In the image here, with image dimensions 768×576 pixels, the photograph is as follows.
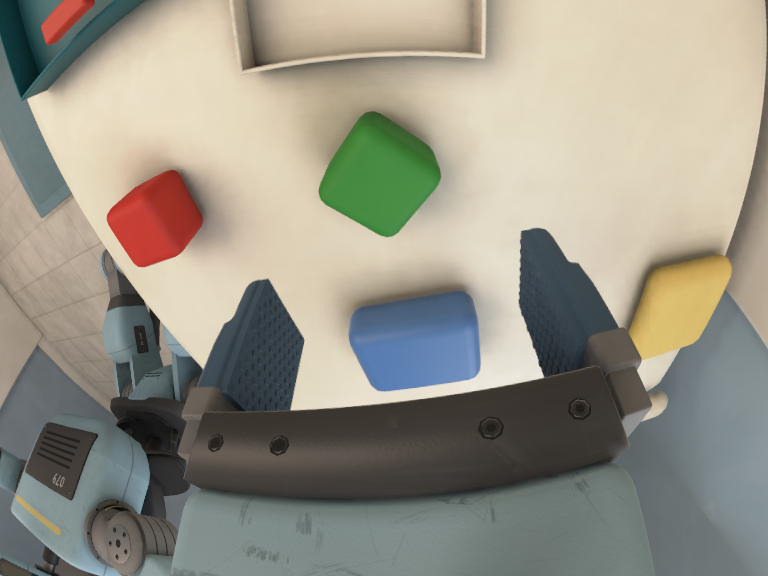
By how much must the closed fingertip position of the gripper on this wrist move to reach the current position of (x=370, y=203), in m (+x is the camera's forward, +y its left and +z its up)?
(0.067, 0.014, 0.052)

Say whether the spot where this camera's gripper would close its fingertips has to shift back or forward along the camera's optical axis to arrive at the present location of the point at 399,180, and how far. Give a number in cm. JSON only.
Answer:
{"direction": "forward", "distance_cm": 5.7}

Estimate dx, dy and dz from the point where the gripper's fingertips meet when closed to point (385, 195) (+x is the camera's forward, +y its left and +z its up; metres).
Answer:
(0.064, 0.005, 0.056)

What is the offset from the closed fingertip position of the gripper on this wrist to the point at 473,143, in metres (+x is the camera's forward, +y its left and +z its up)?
(0.093, -0.059, 0.106)

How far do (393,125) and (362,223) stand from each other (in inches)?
2.62

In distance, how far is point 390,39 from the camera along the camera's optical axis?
17.5 centimetres

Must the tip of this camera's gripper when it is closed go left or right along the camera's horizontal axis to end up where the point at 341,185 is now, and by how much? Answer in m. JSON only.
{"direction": "left", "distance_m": 0.031}

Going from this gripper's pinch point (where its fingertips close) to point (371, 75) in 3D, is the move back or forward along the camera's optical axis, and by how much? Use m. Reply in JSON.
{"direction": "forward", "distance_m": 0.063}

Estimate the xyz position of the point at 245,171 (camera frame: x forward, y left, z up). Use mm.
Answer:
(239, 108, 91)

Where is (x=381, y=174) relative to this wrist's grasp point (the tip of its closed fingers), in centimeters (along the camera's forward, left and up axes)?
(5.5, 0.7, 6.6)

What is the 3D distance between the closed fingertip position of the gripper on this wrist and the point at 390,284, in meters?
0.183

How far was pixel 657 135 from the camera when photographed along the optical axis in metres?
0.201

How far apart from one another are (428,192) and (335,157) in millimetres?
62

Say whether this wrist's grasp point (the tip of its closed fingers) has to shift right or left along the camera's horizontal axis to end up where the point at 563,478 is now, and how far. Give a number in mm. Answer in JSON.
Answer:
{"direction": "right", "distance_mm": 25}

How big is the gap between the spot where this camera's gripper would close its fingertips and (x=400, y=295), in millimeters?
192

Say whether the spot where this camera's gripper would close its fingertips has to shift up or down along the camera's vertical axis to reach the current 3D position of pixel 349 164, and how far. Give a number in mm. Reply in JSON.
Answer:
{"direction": "up", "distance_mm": 71}

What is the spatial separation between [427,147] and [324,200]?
7.7 centimetres

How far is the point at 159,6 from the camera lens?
14.4 cm

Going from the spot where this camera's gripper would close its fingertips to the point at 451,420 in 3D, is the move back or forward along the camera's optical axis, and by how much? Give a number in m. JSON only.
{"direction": "back", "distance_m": 0.071}

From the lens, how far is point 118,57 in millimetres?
163
